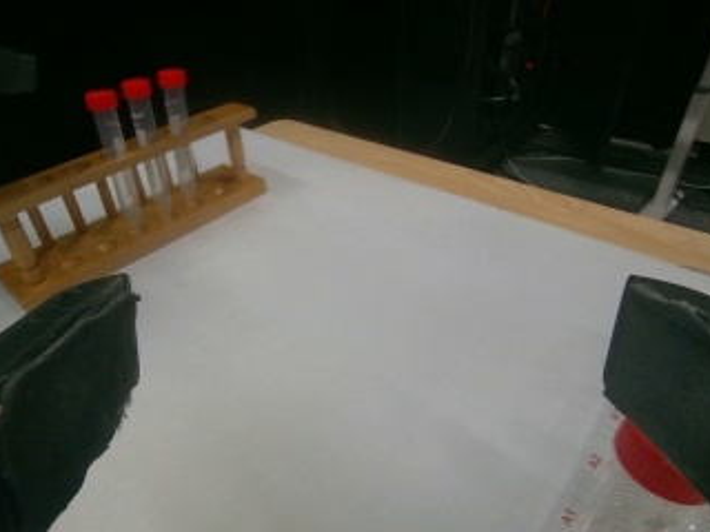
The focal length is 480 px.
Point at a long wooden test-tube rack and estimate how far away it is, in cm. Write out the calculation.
Position in the image: (72, 258)
Opposite edges: (9, 249), (242, 156)
Apparent span = √((242 − 9)² + (249 − 156)²) = 251 px
Physical span ≈ 21.5 cm
Distance = focal length × physical span / apparent span = 480 × 21.5 / 251 = 41.1 cm
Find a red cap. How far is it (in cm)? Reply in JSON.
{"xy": [646, 464], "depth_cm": 15.3}
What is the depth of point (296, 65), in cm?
160.2
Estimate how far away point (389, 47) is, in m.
1.498
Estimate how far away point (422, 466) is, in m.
0.237
